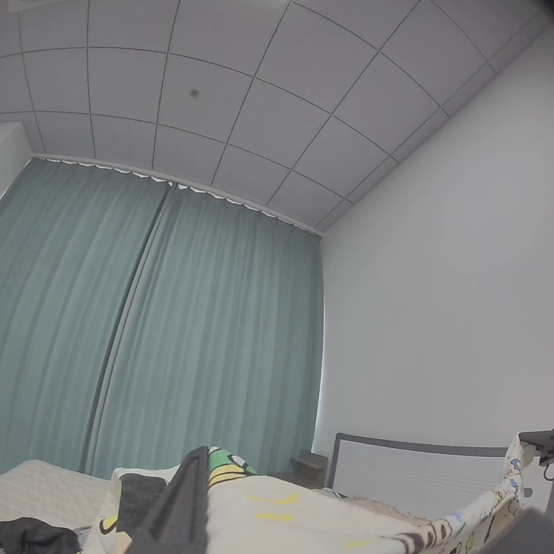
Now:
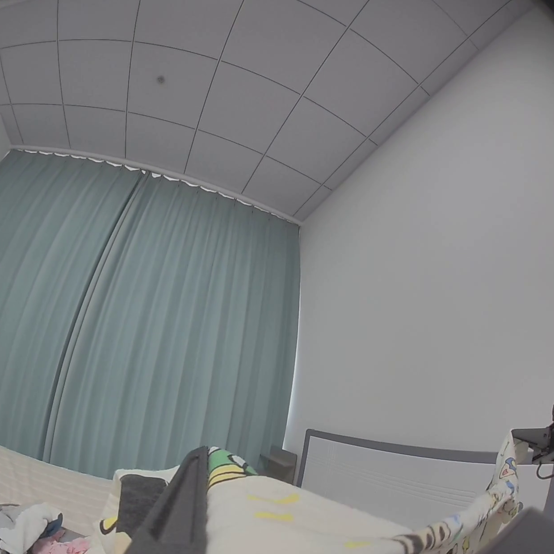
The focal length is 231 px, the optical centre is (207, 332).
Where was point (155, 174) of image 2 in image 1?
[182, 186]
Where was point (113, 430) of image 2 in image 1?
[155, 440]
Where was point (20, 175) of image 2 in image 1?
[45, 184]
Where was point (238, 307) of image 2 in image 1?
[268, 318]
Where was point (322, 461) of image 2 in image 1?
[353, 462]
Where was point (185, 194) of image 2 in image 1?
[213, 206]
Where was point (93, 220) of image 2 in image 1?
[124, 233]
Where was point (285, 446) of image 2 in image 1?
[314, 450]
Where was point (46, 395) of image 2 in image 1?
[86, 408]
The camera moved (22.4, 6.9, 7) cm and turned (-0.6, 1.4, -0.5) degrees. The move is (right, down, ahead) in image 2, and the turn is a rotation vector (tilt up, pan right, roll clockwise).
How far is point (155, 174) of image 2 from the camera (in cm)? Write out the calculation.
Same point in image 1: (182, 186)
Lens distortion: too large to triangulate
Depth ≈ 197.9 cm
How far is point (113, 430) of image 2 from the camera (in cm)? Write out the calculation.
Same point in image 1: (155, 440)
Lens distortion: too large to triangulate
Depth ≈ 139.9 cm
